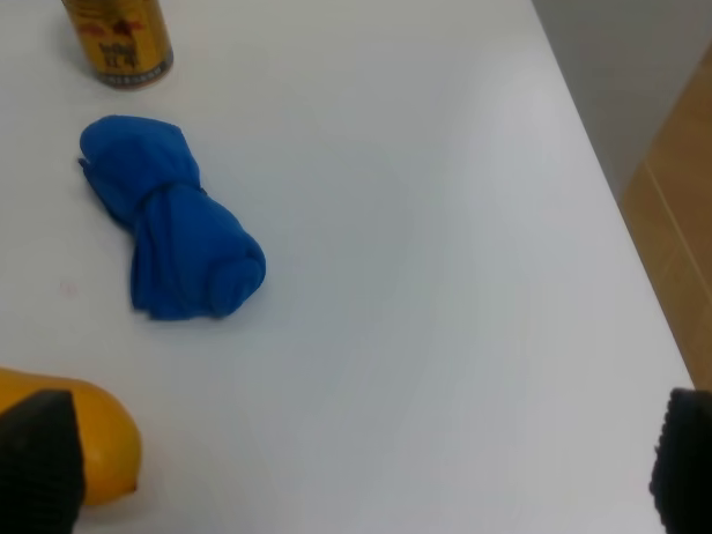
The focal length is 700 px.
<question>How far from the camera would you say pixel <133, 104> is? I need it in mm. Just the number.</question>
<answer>555</answer>
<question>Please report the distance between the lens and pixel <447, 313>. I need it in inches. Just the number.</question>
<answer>18.6</answer>
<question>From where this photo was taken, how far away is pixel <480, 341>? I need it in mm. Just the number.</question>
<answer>462</answer>
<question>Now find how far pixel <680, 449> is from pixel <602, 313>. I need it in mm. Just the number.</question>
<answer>379</answer>
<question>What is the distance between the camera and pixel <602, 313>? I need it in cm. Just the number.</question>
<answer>47.6</answer>
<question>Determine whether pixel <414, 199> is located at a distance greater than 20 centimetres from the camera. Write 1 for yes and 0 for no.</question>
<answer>1</answer>
